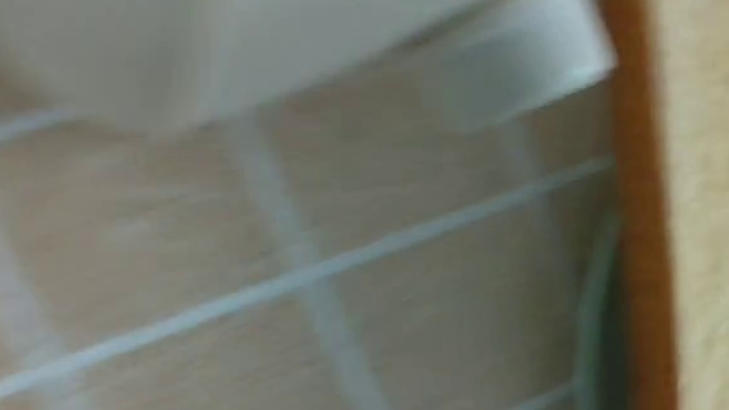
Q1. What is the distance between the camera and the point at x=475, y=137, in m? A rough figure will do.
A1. The camera is 0.22 metres from the point at x=475, y=137.

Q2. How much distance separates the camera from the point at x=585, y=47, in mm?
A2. Looks like 164 millimetres.

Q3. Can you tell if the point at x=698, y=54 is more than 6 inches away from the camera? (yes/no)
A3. Yes.

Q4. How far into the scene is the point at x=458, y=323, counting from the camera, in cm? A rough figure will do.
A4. Somewhere near 22 centimetres.

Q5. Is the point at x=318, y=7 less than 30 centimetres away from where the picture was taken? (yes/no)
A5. Yes.

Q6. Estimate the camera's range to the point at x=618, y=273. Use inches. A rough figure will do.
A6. The camera is 8 inches from the point at x=618, y=273.

